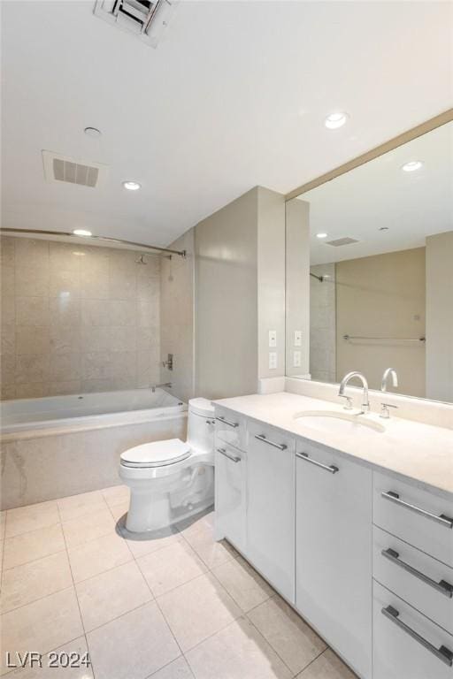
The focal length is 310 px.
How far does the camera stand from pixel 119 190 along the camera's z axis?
2.24m

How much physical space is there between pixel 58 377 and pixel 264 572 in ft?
9.90

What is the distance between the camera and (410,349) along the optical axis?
1619mm

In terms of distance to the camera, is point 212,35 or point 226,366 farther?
point 226,366

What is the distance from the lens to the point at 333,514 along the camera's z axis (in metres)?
1.12

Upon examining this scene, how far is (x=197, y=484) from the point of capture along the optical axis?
86.0 inches

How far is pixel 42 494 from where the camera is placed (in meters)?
2.31

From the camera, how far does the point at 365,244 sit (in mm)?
1946

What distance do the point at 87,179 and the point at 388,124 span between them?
71.5 inches

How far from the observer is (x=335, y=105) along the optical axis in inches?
53.4

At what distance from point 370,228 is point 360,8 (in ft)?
3.72

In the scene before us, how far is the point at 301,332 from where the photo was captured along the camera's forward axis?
2248mm

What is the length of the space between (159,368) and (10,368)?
1655mm

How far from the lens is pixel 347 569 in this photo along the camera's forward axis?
1078 mm

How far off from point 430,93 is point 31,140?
1930mm

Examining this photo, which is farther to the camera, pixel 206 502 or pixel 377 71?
pixel 206 502

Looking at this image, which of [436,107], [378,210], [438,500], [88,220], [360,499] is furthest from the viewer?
[88,220]

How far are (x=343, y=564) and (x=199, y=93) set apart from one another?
1.94 meters

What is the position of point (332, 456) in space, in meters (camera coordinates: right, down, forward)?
(0.39, 0.43, 1.13)

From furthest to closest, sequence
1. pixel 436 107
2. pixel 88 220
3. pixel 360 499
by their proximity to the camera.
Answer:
pixel 88 220 → pixel 436 107 → pixel 360 499

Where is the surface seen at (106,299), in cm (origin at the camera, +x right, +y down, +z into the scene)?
(-148, -50, 377)

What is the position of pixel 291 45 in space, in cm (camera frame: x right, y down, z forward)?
(23, -104, 109)

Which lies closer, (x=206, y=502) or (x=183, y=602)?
(x=183, y=602)
